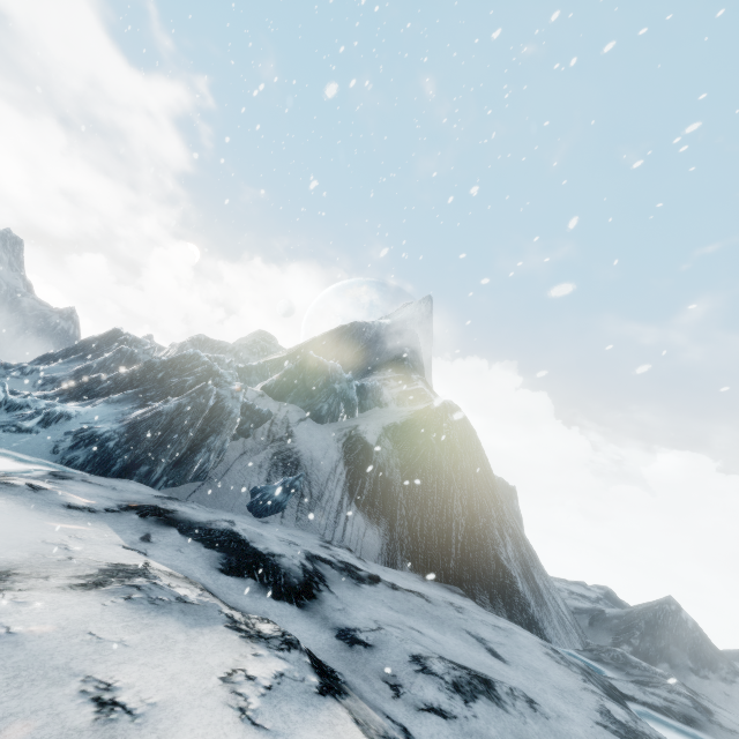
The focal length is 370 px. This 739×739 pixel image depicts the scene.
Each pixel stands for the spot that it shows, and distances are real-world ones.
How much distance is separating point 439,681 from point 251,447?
44.9 feet

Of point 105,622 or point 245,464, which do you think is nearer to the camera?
point 105,622

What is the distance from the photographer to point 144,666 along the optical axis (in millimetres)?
2844

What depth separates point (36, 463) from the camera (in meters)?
10.6

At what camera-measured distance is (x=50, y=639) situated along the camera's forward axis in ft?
9.29

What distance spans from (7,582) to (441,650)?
268 inches

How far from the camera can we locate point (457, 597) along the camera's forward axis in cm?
1441

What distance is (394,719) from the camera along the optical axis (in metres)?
3.90

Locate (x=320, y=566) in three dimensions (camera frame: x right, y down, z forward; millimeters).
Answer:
(-1237, 4962, 9312)

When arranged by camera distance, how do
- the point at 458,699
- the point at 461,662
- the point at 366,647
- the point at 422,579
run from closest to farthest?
the point at 458,699
the point at 366,647
the point at 461,662
the point at 422,579

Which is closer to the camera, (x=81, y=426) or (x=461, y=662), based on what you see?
(x=461, y=662)

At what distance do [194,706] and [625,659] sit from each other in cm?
2010

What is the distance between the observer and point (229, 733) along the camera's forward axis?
2408mm

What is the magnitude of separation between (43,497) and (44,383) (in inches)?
797

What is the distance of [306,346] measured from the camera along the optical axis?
43.0 meters

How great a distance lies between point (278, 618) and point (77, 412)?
11587 millimetres

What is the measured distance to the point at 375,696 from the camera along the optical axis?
4297mm

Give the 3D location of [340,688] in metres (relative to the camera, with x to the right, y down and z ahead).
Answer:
(-0.30, 3.28, 3.80)

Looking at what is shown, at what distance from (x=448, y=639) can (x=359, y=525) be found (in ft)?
24.2

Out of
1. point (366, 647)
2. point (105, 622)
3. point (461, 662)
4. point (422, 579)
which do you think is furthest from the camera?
point (422, 579)

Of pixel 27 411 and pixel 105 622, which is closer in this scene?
pixel 105 622

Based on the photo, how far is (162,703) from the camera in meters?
2.50

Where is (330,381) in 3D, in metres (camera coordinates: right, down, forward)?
(-2.56, 0.80, 24.41)
